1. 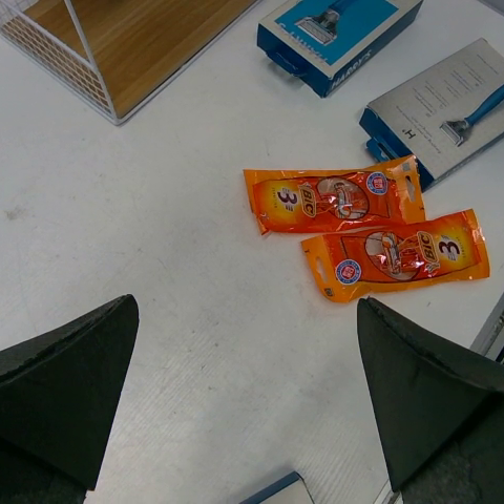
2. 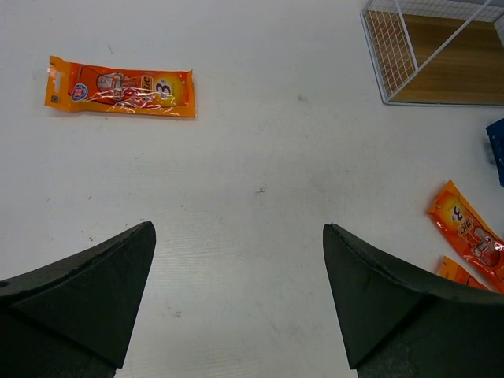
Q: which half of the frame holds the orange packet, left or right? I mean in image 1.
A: right
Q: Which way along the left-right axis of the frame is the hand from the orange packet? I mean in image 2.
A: right
